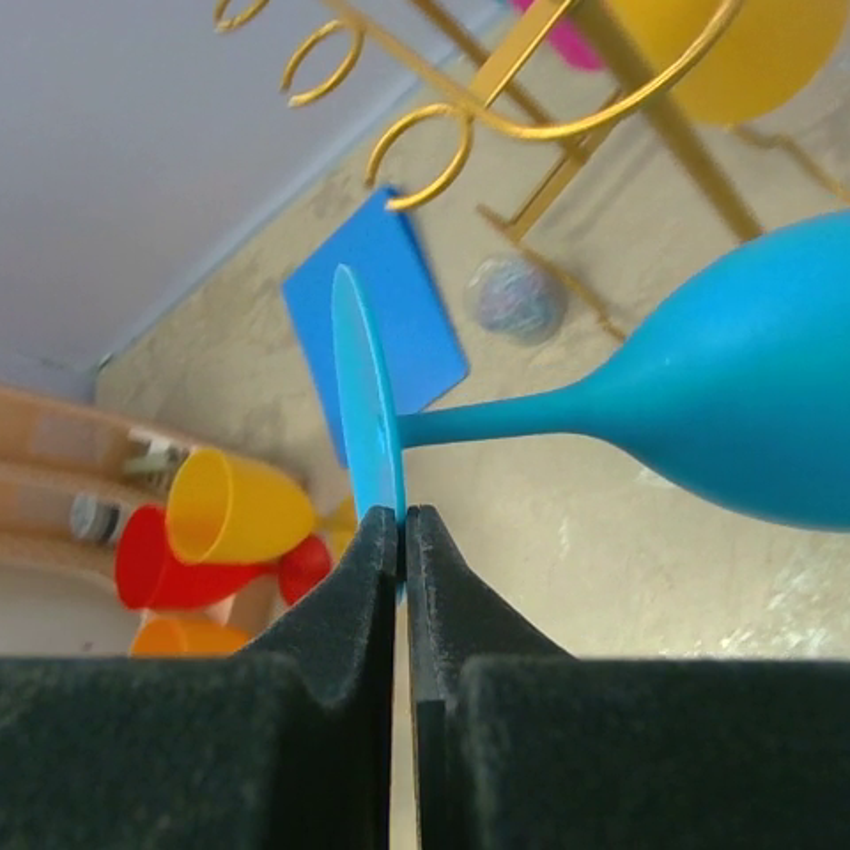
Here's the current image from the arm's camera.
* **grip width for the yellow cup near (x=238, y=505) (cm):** 7.6
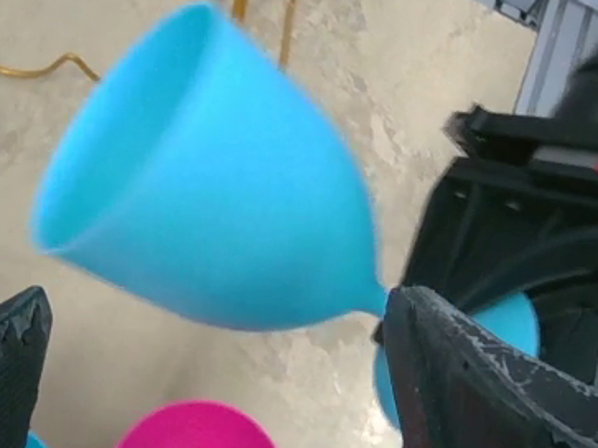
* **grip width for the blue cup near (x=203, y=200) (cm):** 10.2
